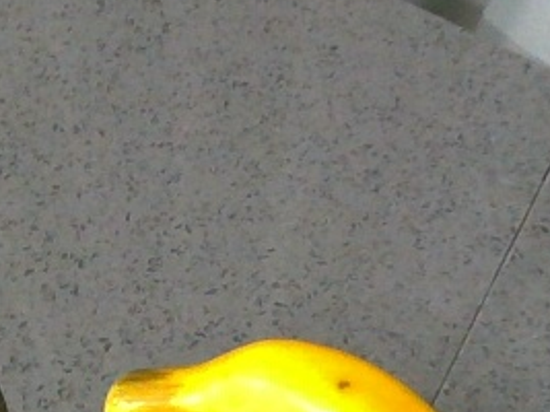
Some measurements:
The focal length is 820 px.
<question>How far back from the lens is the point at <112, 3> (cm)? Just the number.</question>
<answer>35.4</answer>
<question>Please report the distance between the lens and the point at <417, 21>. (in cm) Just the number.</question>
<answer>36.5</answer>
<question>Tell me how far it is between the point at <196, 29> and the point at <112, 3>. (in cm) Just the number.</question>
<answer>4.0</answer>
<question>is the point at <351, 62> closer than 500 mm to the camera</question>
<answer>Yes</answer>
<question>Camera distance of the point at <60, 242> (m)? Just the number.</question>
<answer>0.284</answer>
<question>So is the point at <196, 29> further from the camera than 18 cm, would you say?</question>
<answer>Yes</answer>
